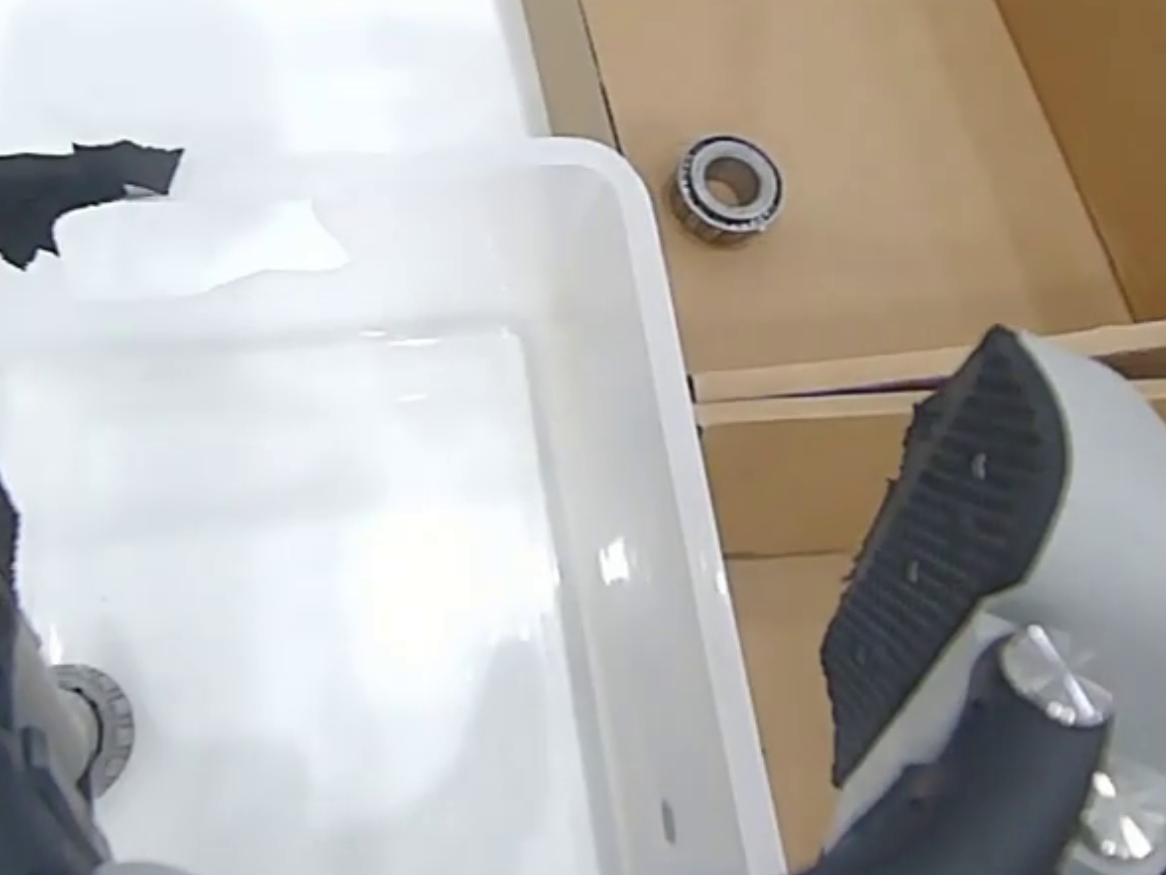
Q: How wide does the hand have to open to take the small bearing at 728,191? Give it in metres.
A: The small bearing at 728,191: about 0.038 metres.
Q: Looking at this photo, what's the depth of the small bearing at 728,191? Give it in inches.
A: 13.3 inches, roughly.
